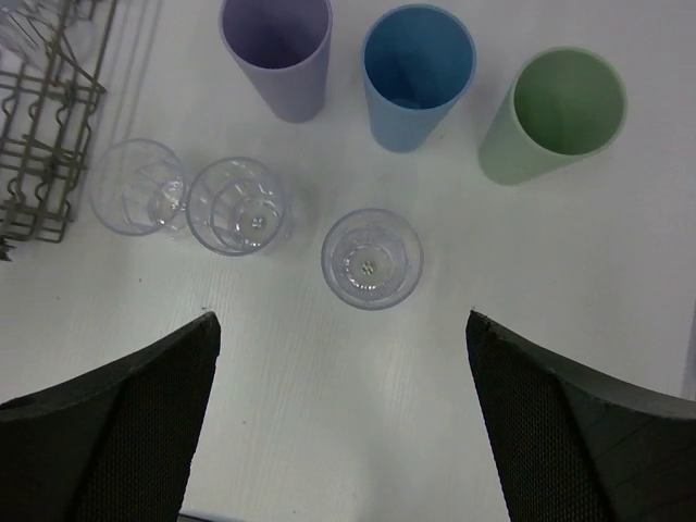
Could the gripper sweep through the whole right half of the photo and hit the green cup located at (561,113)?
yes
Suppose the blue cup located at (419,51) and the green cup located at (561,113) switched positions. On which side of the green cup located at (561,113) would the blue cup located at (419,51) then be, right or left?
right
